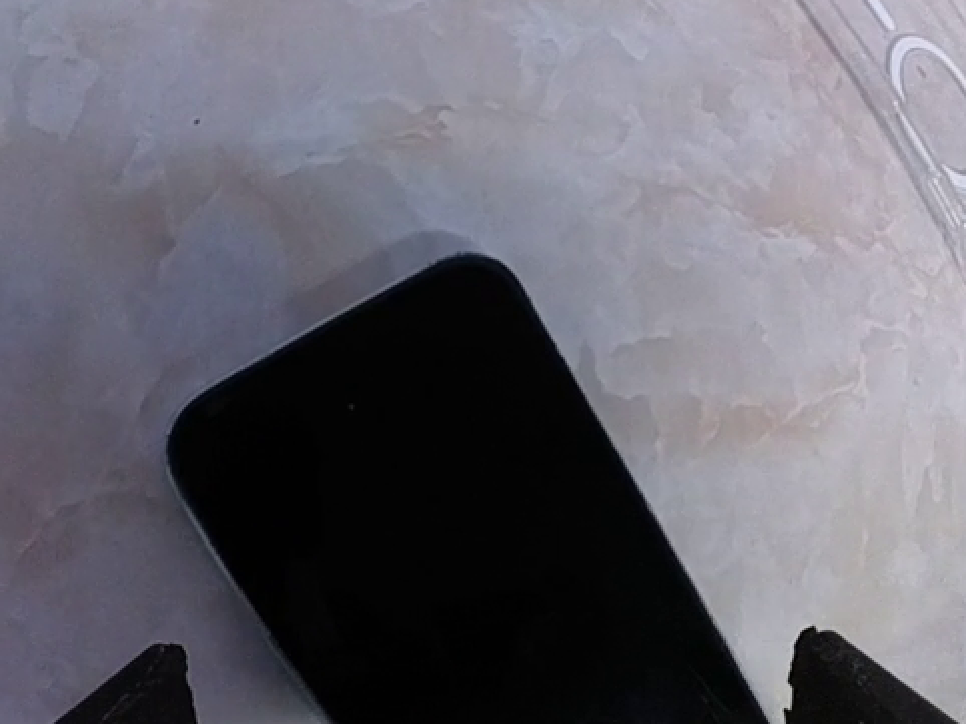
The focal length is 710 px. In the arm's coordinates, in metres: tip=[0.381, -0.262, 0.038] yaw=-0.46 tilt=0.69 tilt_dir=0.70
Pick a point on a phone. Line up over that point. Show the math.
Phone: pixel (411, 490)
Going straight down, the gripper lands at: (454, 652)
Gap right in the image ≈ -0.007 m
Gap up in the image ≈ 0.029 m
Image right, in the arm's axes = (cos(yaw), sin(yaw)) = (cos(-0.46), sin(-0.46)) = (0.896, -0.444)
Image up, in the arm's axes = (-sin(yaw), cos(yaw)) = (0.444, 0.896)
Move = gap right × image right + gap up × image up = -0.007 × (0.896, -0.444) + 0.029 × (0.444, 0.896) = (0.007, 0.029) m
New position = tip + move = (0.381, -0.262) + (0.007, 0.029) = (0.388, -0.233) m
Length of the move = √(0.007² + 0.029²) = 0.030 m
Lined up before moving (within 0.02 m)? 0.030 ≥ 0.02, so no
